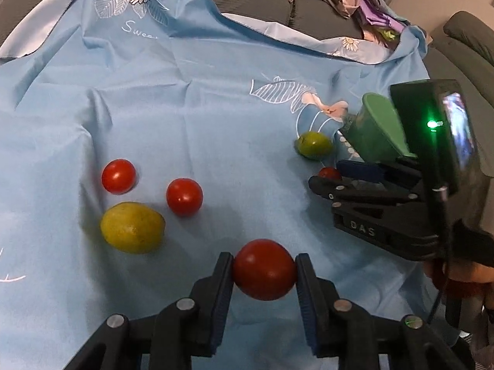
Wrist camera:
1. How far is the red tomato seen at (263, 268) from me, looking through this camera, in m? No need to be exact. Just the number.
0.10
2. Would you mind estimating how wide the red tomato seen at (263, 268) is, in m? No need to be exact. Just the number.
0.03
3. Say the depth of the green fruit seen at (131, 227). (Unit: m) No need to be exact. Just the number.
0.13
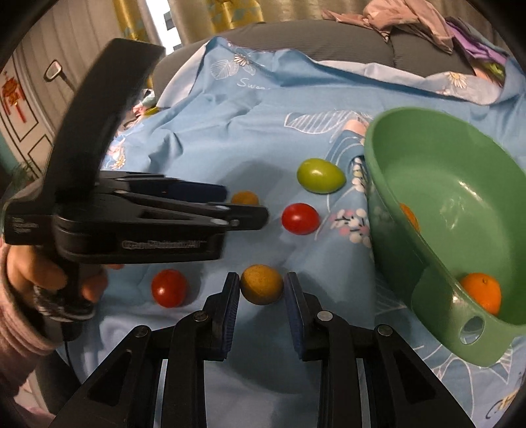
4. How far is the red tomato seen at (300, 219) from me, looking through this camera, in m? No need to be exact. Just the number.
0.16
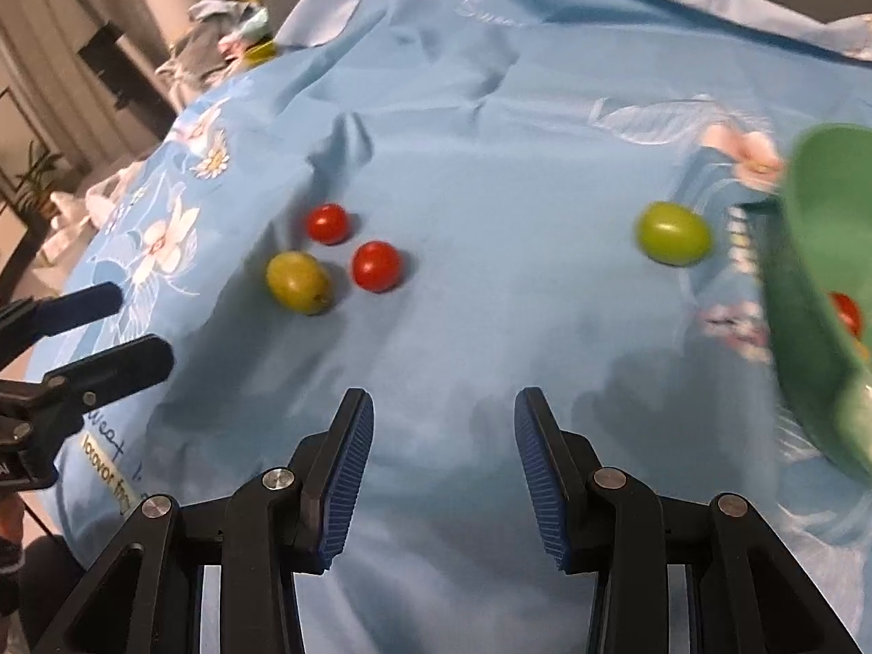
5. How far is the green fruit seen at (673, 235) from me, looking through this camera, in m? No need to be exact. Just the number.
0.20
